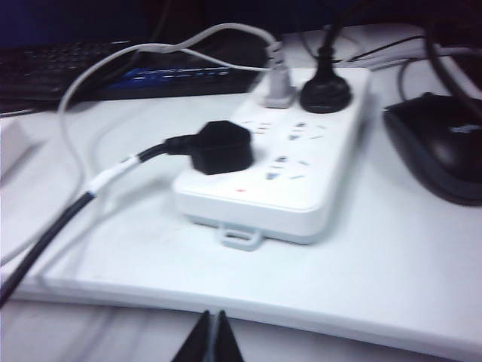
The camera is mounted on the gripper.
Sliding a ruler held flat across the picture from its top edge downward, which of the white power strip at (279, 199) or the black mouse does the ruler reach first? Answer in JSON.
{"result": "the black mouse"}
If the photo is trimmed a little at a time from the bottom, which of the black mouse or the white power strip gets cut off first? Answer in JSON.
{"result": "the white power strip"}
If I push the black mouse from its right side, will it move toward the centre or away from the centre of the photo? Answer in JSON.
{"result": "toward the centre"}
Dragging a cursor across the photo from the right edge to the left edge, which would it pass first, the plug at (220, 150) or the black mouse? Answer in JSON.
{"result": "the black mouse"}
